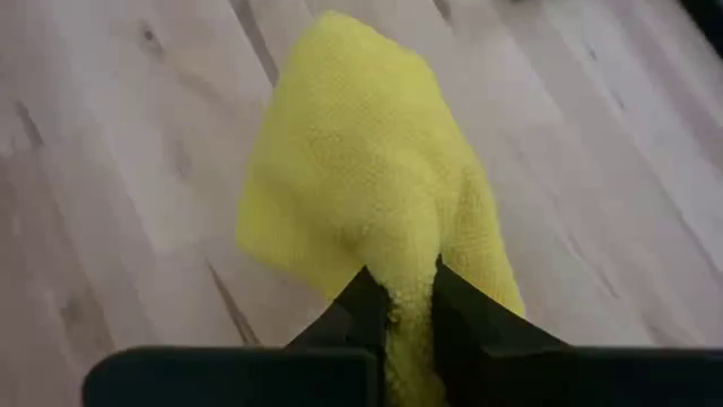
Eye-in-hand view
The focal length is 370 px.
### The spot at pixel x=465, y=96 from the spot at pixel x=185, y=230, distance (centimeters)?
Roughly 18.5 centimeters in a straight line.

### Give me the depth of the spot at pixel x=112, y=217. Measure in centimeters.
It's roughly 17.5 centimeters from the lens.

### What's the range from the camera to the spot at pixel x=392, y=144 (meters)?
I'd say 0.095 meters.

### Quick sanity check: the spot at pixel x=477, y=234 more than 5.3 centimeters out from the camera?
yes

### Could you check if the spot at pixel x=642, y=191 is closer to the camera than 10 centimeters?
no

